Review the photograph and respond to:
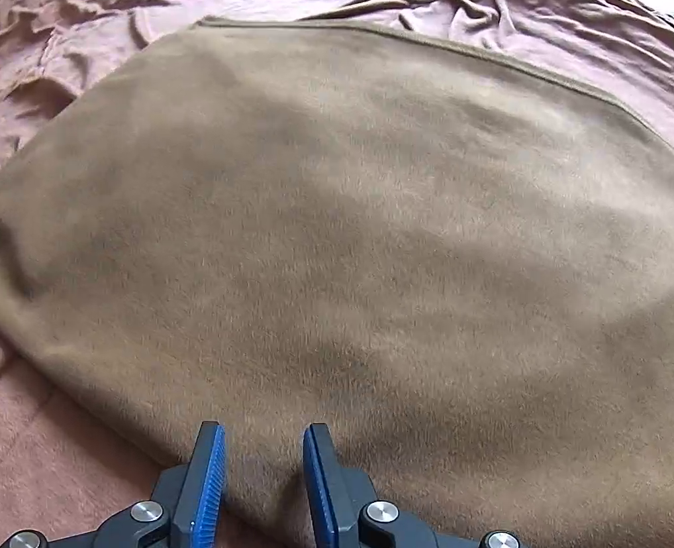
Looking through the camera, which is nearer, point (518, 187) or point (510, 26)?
point (518, 187)

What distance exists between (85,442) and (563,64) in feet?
1.471

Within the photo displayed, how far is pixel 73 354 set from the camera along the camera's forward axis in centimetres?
15.4

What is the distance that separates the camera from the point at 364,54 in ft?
0.929

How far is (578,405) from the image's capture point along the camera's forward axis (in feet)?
0.437

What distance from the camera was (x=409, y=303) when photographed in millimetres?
160

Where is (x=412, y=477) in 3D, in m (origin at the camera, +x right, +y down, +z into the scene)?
(0.026, 0.063, 0.123)

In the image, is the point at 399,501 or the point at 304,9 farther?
the point at 304,9

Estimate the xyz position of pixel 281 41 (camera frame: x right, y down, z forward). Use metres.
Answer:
(-0.036, -0.193, 0.308)

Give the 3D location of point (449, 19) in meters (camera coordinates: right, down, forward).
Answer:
(0.122, -0.256, 0.356)

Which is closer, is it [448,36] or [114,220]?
[114,220]

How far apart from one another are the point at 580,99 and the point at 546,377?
0.223 metres

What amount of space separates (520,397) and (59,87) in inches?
17.42

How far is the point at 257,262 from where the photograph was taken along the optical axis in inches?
6.91

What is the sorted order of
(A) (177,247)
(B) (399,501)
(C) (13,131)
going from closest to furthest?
(B) (399,501), (A) (177,247), (C) (13,131)

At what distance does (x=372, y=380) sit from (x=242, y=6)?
0.455 meters

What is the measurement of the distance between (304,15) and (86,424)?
0.414 meters

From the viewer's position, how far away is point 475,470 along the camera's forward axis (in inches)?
4.81

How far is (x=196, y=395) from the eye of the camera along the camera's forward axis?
0.467 feet

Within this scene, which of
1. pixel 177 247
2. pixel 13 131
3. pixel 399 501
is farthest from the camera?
pixel 13 131

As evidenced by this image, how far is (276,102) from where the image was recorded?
252 millimetres

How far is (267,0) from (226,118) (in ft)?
0.932

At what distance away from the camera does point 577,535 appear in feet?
0.336
